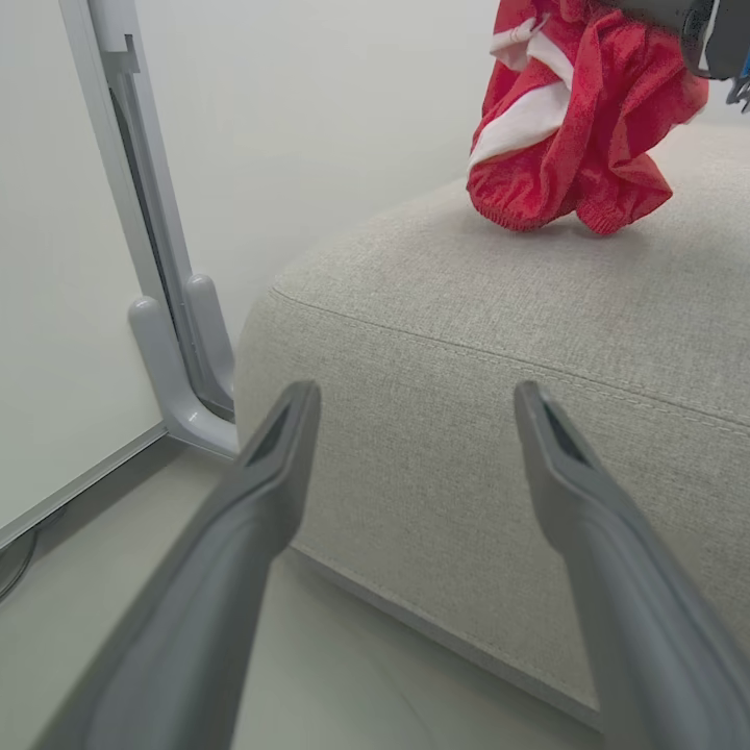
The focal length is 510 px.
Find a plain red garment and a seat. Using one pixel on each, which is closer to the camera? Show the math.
Plain red garment: pixel (579, 115), depth ≈ 30.6 cm
Seat: pixel (704, 345), depth ≈ 25.7 cm
Depths: 25.7 < 30.6
Closer to the camera: seat
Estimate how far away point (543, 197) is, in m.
0.331
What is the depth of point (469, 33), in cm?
105.2
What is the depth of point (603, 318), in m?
0.279
